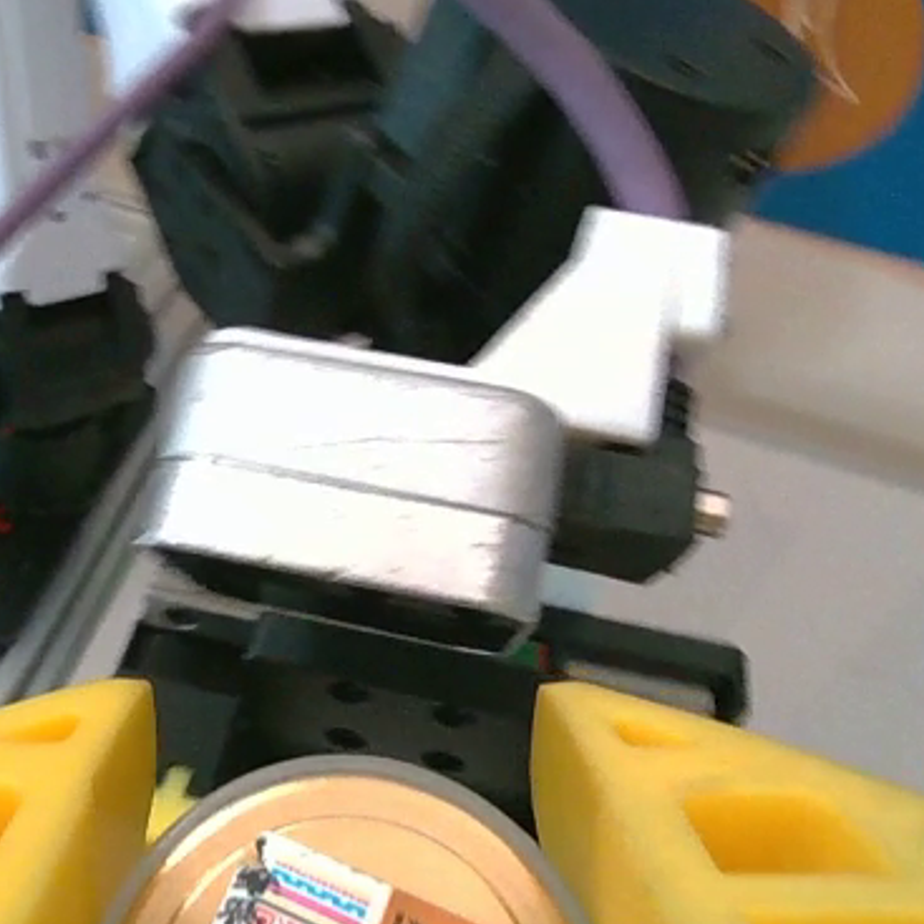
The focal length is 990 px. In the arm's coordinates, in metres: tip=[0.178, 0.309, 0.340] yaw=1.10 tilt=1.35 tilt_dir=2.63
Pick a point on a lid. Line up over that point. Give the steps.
Lid: pixel (338, 890)
Where the gripper would land: below the picture
Error right in the picture: about -0.002 m
Error up in the picture: about -0.019 m (measured in the arm's xy plane; from this camera angle, the point appears above the landing spot)
Picture right, in the arm's axes = (cos(yaw), sin(yaw)) = (cos(1.10), sin(1.10)) = (0.454, 0.891)
Picture up, in the arm's axes = (-sin(yaw), cos(yaw)) = (-0.891, 0.454)
Move = error right * picture right + error up * picture up = -0.002 * (0.454, 0.891) + (-0.019) * (-0.891, 0.454) = (0.016, -0.010) m
Target = tip + move = (0.178, 0.309) + (0.016, -0.010) = (0.194, 0.299) m
Length of the move = sqrt(0.016^2 + (-0.010)^2) = 0.019 m
Lined up before moving (within 0.02 m)? 0.019 < 0.02, so yes
